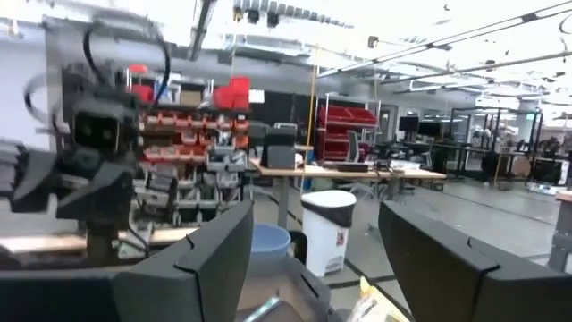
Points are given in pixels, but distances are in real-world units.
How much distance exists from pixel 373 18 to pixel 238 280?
490.9 centimetres

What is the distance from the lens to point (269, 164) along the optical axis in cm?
231.5

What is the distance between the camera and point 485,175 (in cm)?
530.5

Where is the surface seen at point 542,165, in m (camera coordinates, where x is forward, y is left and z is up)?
(5.047, -4.528, -0.066)

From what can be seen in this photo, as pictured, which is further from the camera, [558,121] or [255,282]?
[558,121]

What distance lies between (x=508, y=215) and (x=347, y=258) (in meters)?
2.961

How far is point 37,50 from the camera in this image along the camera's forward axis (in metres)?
4.457

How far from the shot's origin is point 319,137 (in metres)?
5.073

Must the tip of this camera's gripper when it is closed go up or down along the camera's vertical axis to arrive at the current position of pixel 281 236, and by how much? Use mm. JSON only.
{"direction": "down", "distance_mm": 141}

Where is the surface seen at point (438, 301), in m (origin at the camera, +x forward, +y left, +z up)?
(0.071, -0.038, -0.035)

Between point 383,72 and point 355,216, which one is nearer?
point 355,216

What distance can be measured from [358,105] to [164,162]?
168.76 inches

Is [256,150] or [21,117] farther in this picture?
[21,117]

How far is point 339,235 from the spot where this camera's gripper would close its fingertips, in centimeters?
219.6

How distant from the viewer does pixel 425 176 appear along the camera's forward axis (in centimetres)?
266.8

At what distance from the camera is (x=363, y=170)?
2575mm

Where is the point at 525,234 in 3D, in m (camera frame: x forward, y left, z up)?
(3.305, -2.758, -0.842)

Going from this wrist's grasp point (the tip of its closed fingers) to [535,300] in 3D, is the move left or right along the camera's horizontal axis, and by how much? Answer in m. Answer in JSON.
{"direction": "right", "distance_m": 0.030}

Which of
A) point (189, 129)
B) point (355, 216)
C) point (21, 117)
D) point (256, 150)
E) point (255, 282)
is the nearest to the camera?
point (255, 282)

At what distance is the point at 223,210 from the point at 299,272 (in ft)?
6.048

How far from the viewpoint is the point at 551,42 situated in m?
4.244

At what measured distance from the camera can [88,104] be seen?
1.037 feet

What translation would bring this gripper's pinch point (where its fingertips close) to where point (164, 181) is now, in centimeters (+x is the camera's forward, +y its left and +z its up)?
(21.1, 14.7, -0.3)

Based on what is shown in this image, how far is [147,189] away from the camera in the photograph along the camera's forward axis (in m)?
0.319

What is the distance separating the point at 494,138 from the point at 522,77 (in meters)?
1.189

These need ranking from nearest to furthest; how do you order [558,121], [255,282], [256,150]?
[255,282]
[256,150]
[558,121]
